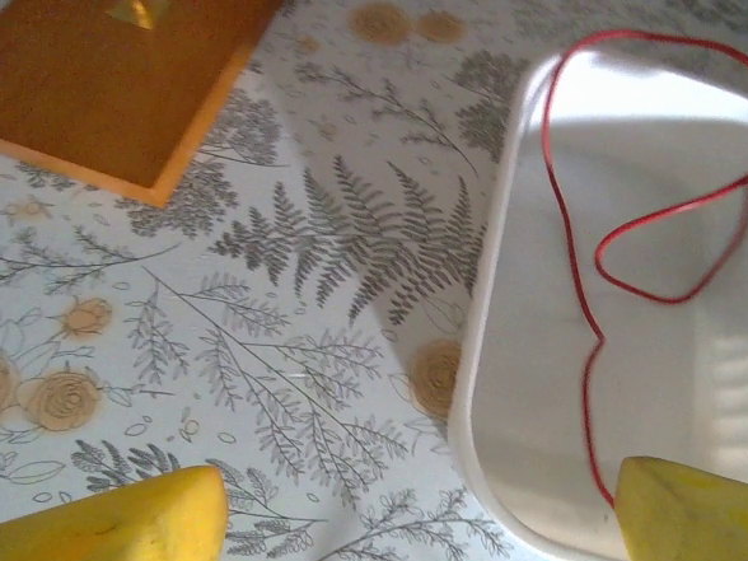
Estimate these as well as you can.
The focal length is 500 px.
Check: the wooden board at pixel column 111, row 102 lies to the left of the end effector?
Yes.
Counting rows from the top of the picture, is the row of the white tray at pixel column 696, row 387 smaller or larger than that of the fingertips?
Smaller.
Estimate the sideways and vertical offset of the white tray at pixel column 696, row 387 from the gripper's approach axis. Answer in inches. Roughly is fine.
Right by 6 in, down by 3 in.
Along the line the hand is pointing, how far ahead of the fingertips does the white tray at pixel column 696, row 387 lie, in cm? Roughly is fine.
Roughly 15 cm.
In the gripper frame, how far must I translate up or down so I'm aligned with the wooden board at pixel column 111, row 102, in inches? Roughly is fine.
Up by 2 in.
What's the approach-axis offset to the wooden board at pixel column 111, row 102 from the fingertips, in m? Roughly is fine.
Roughly 0.20 m.
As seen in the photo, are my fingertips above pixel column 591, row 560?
Yes.
